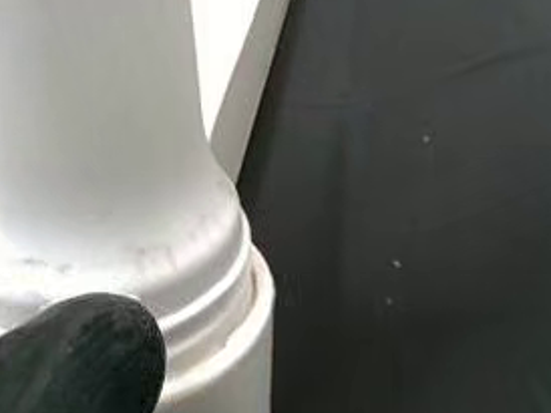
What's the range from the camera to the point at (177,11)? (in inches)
4.3 inches.
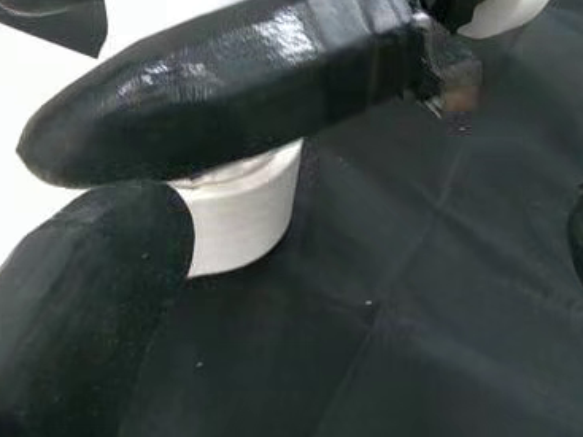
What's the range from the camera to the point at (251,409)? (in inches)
6.8 inches.
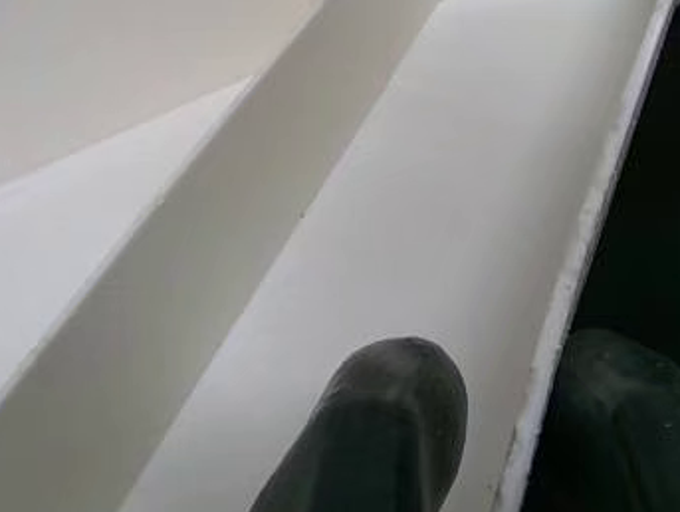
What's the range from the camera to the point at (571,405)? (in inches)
3.1 inches.
